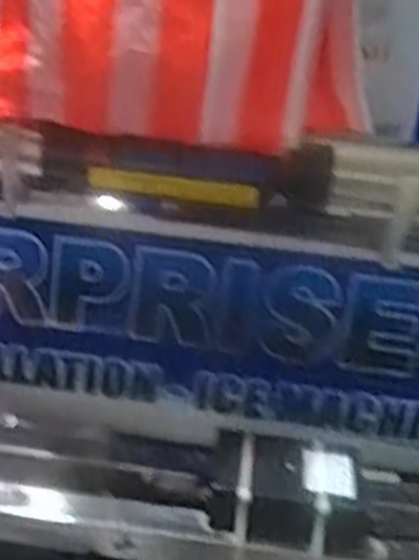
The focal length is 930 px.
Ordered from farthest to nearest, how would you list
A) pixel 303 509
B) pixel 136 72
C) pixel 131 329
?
pixel 131 329 → pixel 303 509 → pixel 136 72

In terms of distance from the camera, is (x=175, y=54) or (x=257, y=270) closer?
(x=175, y=54)

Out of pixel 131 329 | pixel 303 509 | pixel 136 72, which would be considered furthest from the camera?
pixel 131 329

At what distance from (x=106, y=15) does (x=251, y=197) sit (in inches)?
6.36

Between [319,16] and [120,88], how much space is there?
0.131 meters

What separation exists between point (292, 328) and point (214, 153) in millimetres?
155

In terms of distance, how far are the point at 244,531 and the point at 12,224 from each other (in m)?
0.253

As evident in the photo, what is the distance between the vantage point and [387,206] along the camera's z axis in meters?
0.609

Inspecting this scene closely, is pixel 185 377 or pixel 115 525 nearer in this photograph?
pixel 115 525

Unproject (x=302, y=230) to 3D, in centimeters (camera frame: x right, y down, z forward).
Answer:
(6.2, -3.4, 62.9)

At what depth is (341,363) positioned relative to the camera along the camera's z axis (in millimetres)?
675

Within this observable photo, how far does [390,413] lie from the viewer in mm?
693

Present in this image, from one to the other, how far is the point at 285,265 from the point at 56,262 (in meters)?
0.160

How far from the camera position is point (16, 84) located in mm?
540

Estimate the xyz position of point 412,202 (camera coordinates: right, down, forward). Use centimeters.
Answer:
(13.1, -5.0, 60.6)

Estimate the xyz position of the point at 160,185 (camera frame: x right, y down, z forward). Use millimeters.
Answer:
(-32, -62, 609)

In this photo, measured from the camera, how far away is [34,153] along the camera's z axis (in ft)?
1.940

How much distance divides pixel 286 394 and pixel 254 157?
0.636 feet

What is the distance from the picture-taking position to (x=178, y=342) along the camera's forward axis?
26.93 inches

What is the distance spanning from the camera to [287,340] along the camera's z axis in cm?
67.2

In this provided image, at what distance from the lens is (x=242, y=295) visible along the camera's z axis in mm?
661

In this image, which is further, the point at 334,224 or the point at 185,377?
the point at 185,377

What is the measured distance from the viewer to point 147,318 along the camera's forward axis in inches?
26.64
